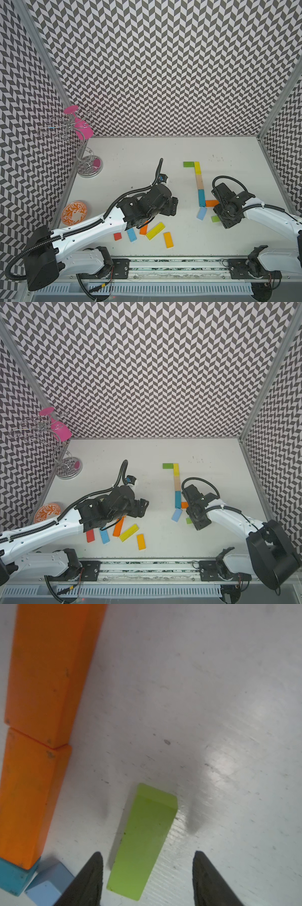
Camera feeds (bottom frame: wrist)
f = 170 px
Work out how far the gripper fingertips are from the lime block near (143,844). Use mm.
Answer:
Approx. 6 millimeters.
